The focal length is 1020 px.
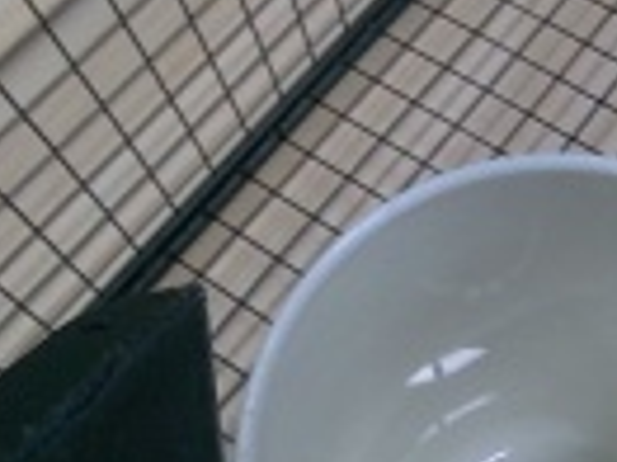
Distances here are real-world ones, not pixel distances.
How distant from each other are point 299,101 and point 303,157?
15 millimetres

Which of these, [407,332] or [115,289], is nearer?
[407,332]

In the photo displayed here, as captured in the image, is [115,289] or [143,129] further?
[143,129]

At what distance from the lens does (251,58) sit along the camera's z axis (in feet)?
0.920

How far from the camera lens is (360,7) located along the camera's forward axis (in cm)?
28.1

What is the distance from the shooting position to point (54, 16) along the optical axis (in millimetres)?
297

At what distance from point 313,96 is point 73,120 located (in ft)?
0.203

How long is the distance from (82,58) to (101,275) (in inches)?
2.53

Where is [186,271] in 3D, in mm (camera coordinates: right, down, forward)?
(-27, 10, 256)

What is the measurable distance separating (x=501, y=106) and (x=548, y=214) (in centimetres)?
12.9

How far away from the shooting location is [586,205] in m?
0.132

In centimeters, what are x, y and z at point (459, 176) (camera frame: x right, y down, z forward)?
(1.9, -0.7, 12.7)

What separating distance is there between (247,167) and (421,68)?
52 millimetres

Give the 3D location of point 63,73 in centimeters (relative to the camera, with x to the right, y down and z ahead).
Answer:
(-6.0, -4.1, 28.8)

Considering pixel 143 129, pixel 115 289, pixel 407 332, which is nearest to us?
pixel 407 332

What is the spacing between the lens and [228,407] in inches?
9.42

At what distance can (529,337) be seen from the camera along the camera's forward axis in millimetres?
174

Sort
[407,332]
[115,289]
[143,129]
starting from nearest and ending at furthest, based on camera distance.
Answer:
[407,332]
[115,289]
[143,129]

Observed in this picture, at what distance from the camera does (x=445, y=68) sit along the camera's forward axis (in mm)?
268

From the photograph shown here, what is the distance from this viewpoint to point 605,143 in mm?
247

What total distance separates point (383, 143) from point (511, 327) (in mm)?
100

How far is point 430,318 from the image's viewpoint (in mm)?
155
